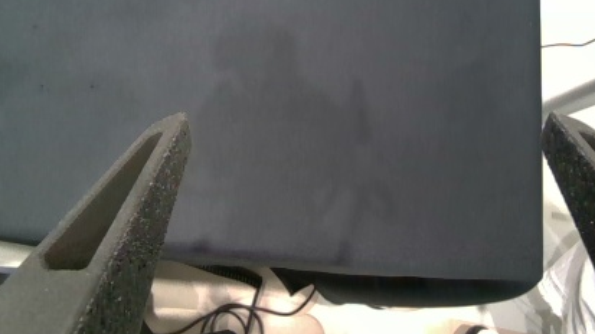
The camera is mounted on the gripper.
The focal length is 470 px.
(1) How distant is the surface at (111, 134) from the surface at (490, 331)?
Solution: Looks like 0.994 meters.
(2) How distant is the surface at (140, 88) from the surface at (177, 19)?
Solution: Looks like 0.061 meters.
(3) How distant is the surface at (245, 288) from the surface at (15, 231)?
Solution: Looks like 0.747 meters.
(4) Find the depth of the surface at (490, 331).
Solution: I'd estimate 1.049 meters.
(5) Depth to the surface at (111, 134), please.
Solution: Somewhere near 0.336 meters.
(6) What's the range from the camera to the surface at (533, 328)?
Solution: The camera is 1.102 meters from the surface at (533, 328).
